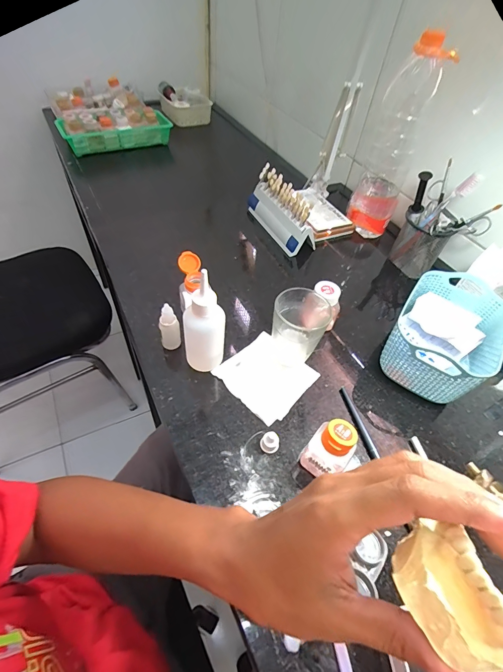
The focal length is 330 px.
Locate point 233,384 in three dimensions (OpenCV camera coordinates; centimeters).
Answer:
(-2.3, 6.1, 41.8)

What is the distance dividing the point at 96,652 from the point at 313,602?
33.2cm

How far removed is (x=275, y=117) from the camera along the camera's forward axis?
1019mm

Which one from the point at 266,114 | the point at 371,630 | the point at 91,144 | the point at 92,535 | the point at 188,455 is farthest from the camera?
the point at 266,114

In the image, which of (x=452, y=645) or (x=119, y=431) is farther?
(x=119, y=431)

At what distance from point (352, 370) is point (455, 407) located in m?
0.138

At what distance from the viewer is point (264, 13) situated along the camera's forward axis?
85.1 cm

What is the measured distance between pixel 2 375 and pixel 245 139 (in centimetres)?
103.5

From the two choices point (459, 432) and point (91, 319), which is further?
point (91, 319)

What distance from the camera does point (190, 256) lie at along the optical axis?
456mm

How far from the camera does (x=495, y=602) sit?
124mm

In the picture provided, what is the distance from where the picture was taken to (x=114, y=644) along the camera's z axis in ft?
1.183

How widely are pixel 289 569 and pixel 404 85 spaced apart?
667 millimetres

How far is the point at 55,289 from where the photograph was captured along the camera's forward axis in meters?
0.887

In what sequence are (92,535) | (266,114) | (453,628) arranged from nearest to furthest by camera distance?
(453,628)
(92,535)
(266,114)

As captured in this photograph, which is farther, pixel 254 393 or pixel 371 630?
pixel 254 393

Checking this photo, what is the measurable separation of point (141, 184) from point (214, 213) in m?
0.289

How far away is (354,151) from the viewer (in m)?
0.765

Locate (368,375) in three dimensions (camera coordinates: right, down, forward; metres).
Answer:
(0.158, 0.052, 0.444)

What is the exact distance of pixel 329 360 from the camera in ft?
1.486

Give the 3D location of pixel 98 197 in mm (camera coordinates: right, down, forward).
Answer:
(-409, -372, 885)

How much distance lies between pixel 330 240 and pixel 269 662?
60.8 centimetres

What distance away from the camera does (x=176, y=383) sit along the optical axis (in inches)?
16.21
